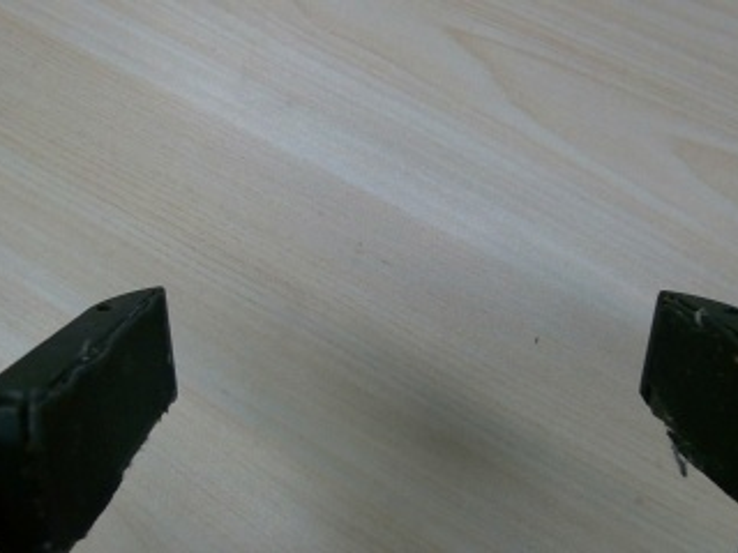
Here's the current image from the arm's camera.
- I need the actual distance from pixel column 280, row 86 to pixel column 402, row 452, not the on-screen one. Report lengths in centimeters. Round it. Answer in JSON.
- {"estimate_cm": 13}
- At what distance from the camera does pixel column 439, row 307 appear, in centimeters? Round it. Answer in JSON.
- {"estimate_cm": 15}
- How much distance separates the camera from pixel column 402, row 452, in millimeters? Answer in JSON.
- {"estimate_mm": 143}
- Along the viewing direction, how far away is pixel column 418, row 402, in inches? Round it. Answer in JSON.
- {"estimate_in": 6}
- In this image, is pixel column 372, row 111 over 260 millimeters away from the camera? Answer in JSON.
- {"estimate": false}
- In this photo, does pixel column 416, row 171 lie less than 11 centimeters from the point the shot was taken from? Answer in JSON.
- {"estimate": false}
